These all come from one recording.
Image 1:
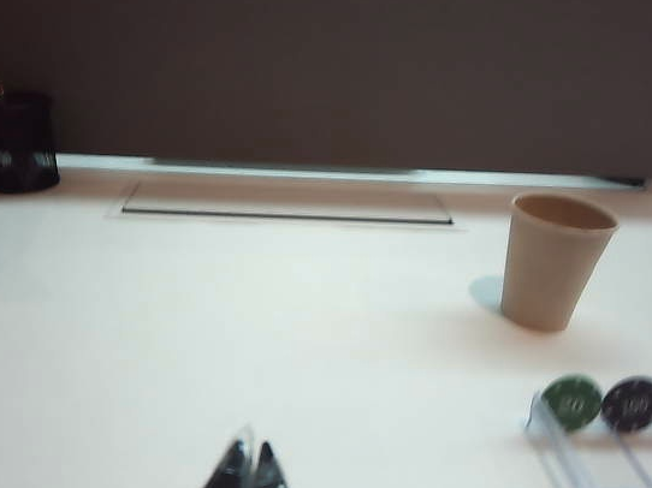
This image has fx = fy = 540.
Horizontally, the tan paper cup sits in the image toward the right.
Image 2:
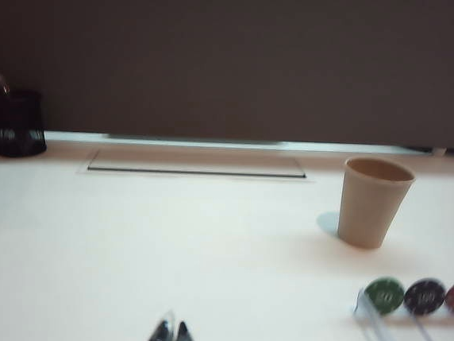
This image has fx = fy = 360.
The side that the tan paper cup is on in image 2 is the right.
